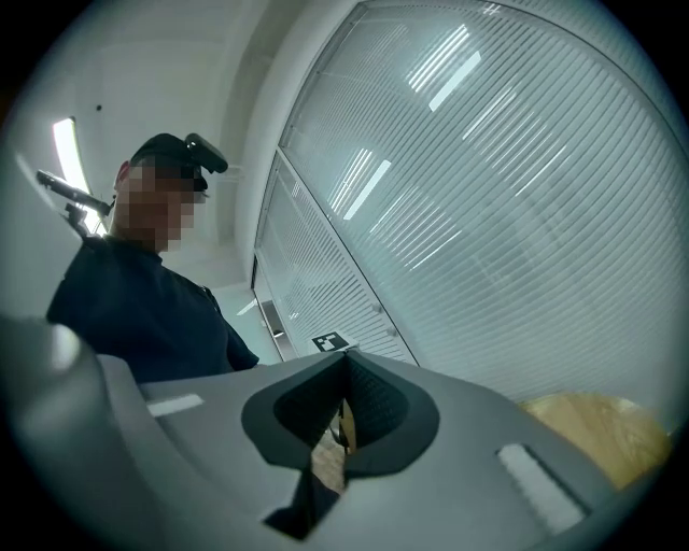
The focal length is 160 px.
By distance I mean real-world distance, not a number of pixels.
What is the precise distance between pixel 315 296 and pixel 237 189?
204.5 centimetres

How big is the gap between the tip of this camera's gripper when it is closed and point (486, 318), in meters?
0.439

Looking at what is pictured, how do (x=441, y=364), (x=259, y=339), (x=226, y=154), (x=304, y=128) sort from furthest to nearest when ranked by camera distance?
(x=259, y=339) → (x=226, y=154) → (x=304, y=128) → (x=441, y=364)

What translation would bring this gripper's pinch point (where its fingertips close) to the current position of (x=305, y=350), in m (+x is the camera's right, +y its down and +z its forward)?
(-0.312, 0.549, 1.064)

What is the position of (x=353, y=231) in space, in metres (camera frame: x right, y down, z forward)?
(0.028, -0.156, 0.606)

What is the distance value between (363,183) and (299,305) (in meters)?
0.849

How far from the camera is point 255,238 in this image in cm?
147.6

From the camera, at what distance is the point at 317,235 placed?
0.778m

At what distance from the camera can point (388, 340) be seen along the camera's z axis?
0.574 m

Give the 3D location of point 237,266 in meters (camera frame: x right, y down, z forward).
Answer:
(-1.861, -0.112, 2.473)

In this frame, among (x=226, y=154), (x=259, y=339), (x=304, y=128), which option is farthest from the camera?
(x=259, y=339)

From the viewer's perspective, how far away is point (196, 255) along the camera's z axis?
2249 millimetres

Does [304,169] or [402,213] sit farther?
[304,169]

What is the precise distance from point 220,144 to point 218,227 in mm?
1315

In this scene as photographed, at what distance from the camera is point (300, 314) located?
42.87 inches

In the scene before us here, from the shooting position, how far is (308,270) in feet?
2.957

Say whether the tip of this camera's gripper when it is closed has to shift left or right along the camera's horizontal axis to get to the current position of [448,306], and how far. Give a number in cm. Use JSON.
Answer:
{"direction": "right", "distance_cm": 29.3}

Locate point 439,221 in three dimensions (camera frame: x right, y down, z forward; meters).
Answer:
(0.247, -0.137, 0.385)

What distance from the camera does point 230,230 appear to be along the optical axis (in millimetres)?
2358

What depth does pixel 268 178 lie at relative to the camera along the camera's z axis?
104.0 cm

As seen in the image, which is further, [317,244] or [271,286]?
[271,286]

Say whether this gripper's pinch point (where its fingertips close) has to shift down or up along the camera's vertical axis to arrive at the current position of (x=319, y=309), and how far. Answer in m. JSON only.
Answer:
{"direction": "down", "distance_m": 0.153}

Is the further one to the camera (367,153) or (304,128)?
(304,128)

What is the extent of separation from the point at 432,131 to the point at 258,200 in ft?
4.421

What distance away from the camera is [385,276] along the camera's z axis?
541 mm

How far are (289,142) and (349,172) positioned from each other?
0.633m

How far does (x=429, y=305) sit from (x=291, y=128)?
1.194m
